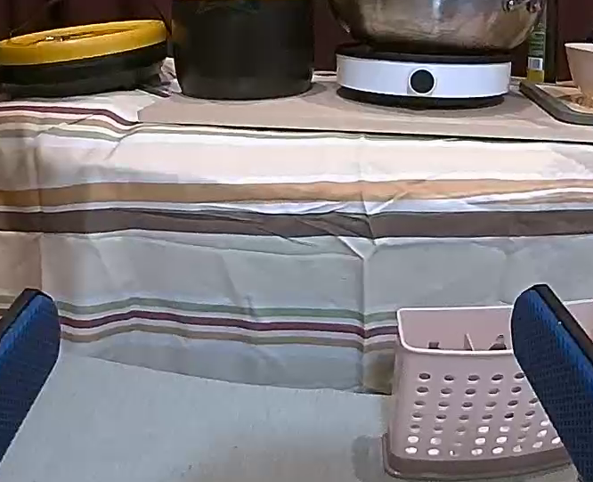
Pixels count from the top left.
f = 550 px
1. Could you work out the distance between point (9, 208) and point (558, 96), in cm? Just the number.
82.5
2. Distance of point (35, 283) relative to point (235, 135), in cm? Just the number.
36.8
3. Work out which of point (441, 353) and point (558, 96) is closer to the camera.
point (441, 353)
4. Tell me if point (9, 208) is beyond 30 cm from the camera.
yes
